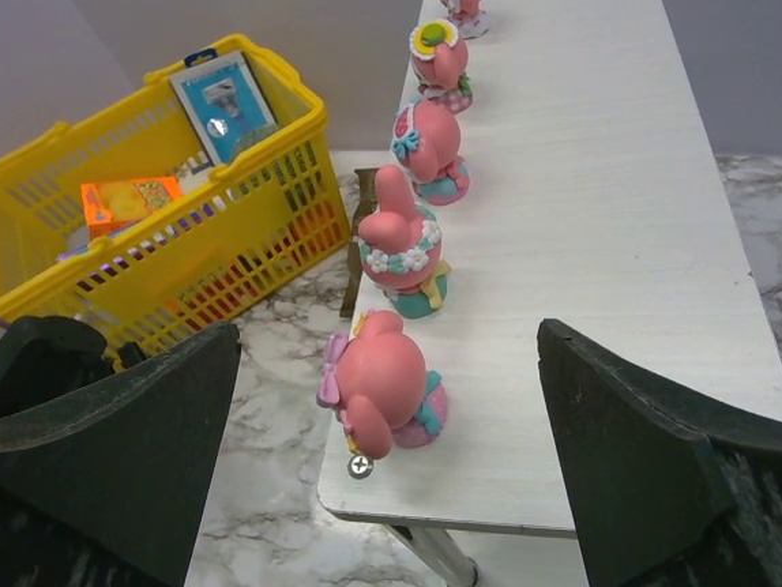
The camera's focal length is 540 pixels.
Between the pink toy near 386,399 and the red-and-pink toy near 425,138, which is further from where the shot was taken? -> The red-and-pink toy
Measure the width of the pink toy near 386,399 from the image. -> 4.0 cm
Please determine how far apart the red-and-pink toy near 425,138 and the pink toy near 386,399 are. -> 15.1 cm
